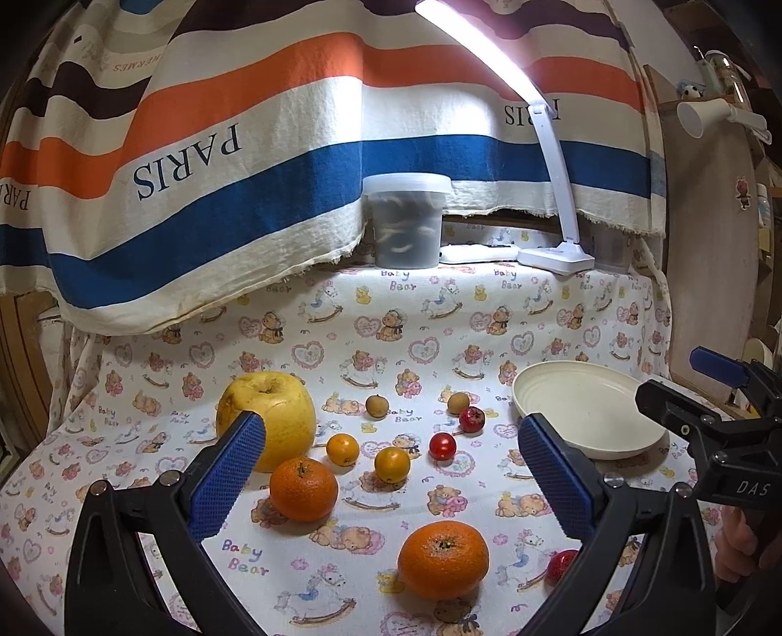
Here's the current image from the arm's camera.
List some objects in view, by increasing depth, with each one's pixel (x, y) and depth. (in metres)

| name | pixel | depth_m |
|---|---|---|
| yellow pear | [286, 408] | 0.216 |
| red cherry tomato | [442, 445] | 0.241 |
| red cherry tomato | [471, 420] | 0.274 |
| cream plate | [593, 407] | 0.284 |
| small brown longan | [377, 406] | 0.305 |
| small brown longan | [457, 402] | 0.308 |
| translucent plastic container | [405, 209] | 0.311 |
| white power strip | [449, 254] | 0.369 |
| translucent plastic container | [610, 247] | 0.380 |

